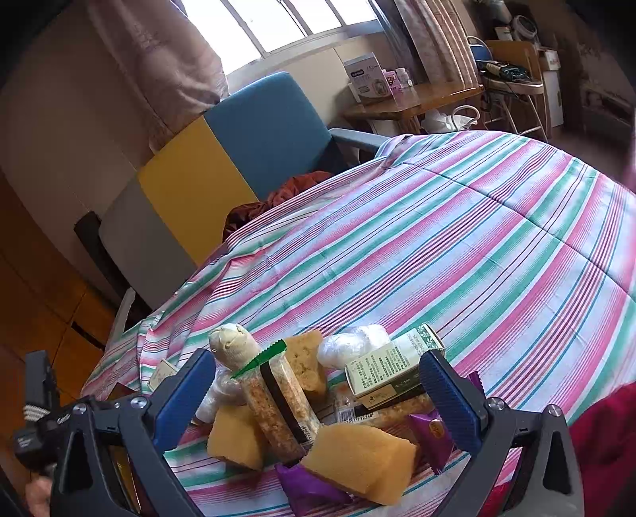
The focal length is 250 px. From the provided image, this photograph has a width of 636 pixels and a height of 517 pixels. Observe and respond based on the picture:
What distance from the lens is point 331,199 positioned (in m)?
0.461

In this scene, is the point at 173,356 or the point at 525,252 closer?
the point at 525,252

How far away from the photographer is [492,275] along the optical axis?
20.8cm

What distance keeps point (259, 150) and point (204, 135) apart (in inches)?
9.03

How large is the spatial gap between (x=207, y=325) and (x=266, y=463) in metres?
0.245

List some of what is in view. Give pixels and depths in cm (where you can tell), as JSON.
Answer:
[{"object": "rolled sock", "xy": [235, 346], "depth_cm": 22.6}, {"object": "wooden side table", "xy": [413, 100], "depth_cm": 68.5}, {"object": "red-brown cloth", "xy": [278, 199]}, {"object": "granola bar pack", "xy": [278, 410], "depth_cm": 17.9}, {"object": "striped cloth", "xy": [457, 239], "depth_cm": 26.1}, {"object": "green box", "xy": [390, 366], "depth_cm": 15.7}]

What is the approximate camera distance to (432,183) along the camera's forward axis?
0.351 metres

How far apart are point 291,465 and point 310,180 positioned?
2.293 ft

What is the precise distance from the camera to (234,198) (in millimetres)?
856

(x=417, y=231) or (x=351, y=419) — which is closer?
(x=351, y=419)

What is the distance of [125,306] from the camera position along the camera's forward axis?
2.761 feet

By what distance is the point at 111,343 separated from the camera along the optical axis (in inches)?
25.65

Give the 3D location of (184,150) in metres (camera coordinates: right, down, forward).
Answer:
(-0.508, -0.493, 0.747)

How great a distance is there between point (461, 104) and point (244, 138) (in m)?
0.862

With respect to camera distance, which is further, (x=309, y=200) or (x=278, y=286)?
(x=309, y=200)

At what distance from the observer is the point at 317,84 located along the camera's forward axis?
3.076 feet

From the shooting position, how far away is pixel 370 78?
76.1 centimetres

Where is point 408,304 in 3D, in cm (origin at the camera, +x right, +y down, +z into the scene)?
(9.6, 2.8, 24.1)
